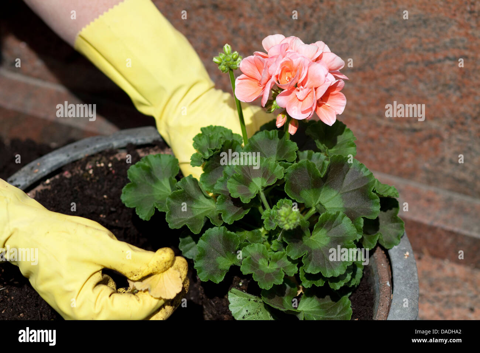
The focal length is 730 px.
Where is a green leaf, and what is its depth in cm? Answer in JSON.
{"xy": [323, 244], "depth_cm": 76.5}
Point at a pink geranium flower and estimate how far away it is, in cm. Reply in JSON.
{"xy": [294, 79], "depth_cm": 71.8}
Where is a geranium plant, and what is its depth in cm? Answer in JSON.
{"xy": [277, 189], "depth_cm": 85.3}
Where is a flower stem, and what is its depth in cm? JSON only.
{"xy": [239, 108], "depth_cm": 79.4}
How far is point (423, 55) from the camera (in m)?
1.024
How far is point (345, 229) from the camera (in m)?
0.760
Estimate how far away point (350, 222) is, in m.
0.761
